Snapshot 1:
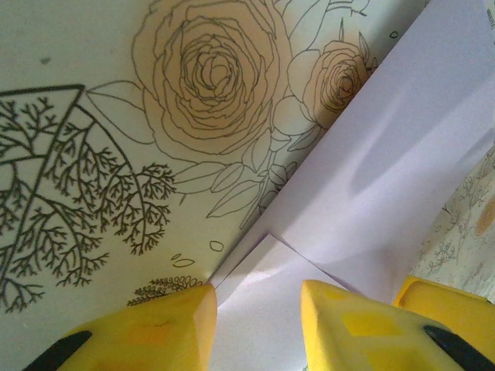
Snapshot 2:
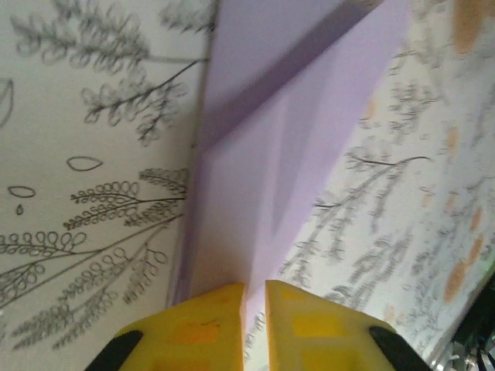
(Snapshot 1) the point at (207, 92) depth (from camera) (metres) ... 0.069
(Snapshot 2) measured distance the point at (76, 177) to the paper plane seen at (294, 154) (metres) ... 0.062
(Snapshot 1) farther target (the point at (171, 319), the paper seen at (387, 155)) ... paper seen at (387, 155)
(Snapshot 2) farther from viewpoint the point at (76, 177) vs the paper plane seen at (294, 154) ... paper plane seen at (294, 154)
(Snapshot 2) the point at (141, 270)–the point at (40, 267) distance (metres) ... 0.024
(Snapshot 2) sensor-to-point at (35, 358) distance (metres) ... 0.072
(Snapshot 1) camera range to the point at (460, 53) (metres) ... 0.120
